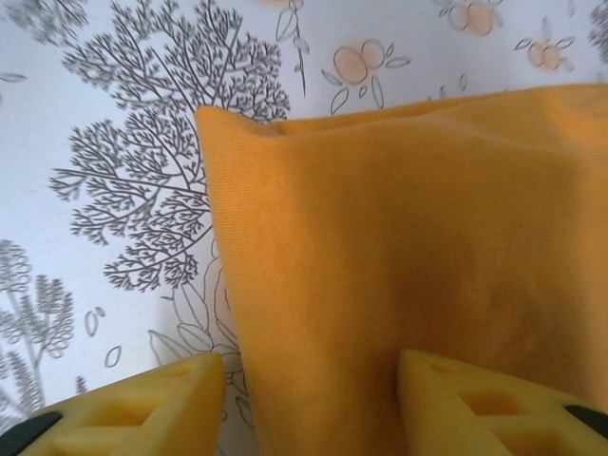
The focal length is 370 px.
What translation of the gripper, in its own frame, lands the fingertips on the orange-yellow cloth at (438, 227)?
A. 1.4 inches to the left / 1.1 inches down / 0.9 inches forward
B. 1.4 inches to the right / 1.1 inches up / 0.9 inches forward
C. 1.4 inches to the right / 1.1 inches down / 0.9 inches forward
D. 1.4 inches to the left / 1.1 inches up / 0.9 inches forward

B

